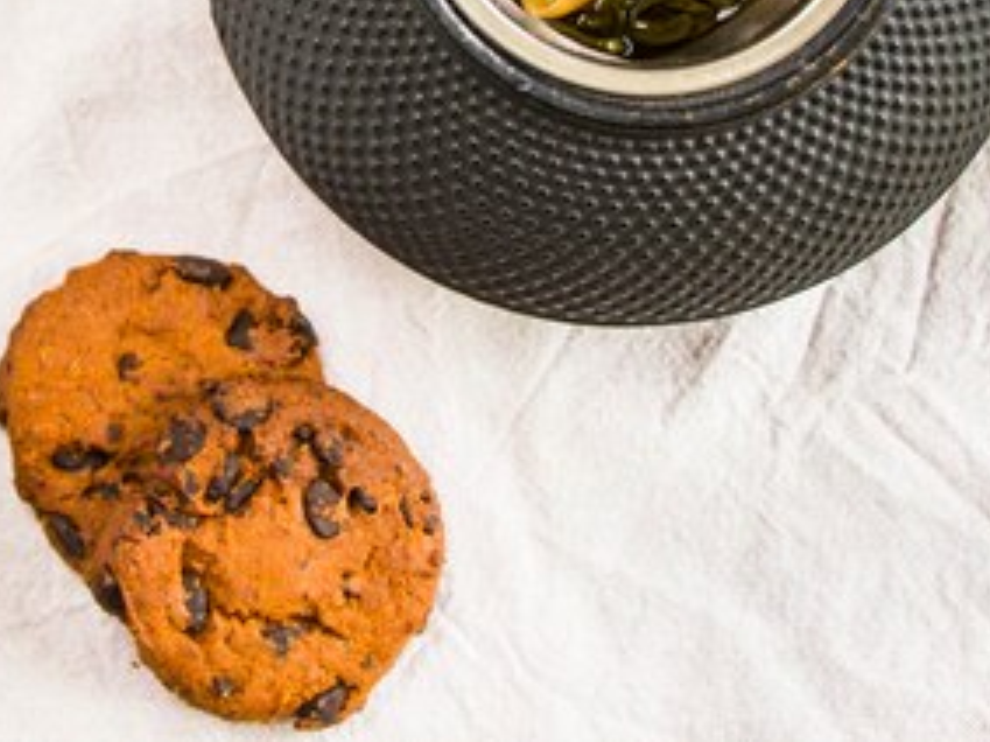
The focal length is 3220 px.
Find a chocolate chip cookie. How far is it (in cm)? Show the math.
Pixel: (274, 551)
Opposite edges: (232, 715), (316, 383)
Apparent size = sqrt((316 - 232)**2 + (715 - 383)**2) = 342 px
Actual size ~ 6.0 cm
Depth = focal length * actual size / apparent size = 3220 * 6.0 / 342 = 56.5 cm
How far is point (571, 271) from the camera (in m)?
0.503
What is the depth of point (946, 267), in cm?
59.7
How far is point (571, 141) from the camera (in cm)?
48.3
